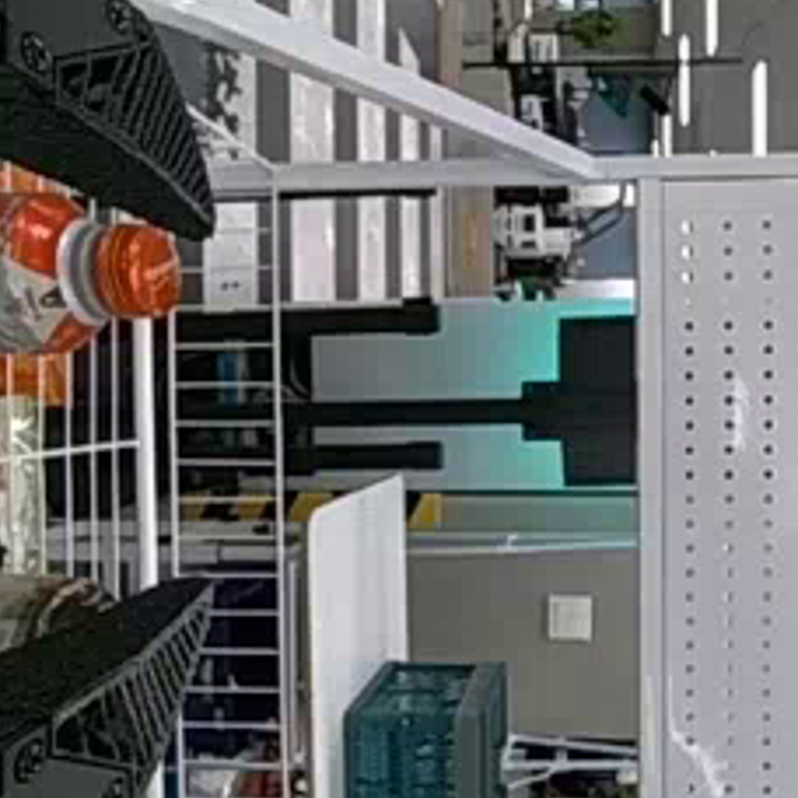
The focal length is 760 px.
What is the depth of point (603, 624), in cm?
212.4
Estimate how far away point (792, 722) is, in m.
0.49
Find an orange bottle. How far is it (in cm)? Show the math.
Pixel: (5, 278)
Edge pixels: (22, 194), (22, 351)
Size in the image = 351 - 194 = 157 px
True size ≈ 6.1 cm
Depth = focal length · true size / size in the image = 760 · 6.1 / 157 = 29.5 cm
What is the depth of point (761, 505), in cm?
48.7
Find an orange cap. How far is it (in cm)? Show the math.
Pixel: (134, 250)
Edge pixels: (96, 271), (176, 271)
Size in the image = 176 - 96 = 80 px
True size ≈ 3.0 cm
Depth = focal length · true size / size in the image = 760 · 3.0 / 80 = 28.5 cm
